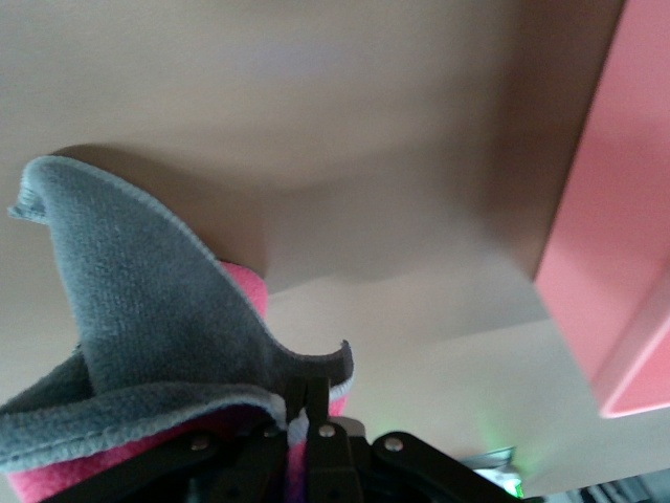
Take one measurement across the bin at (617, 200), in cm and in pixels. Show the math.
True size ≈ 19.7 cm
Opposite edges: (602, 72), (602, 415)
Apparent size = 415 - 72 = 343 px
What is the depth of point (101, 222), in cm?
17.3
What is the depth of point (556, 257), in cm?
27.0
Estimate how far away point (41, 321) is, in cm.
25.4
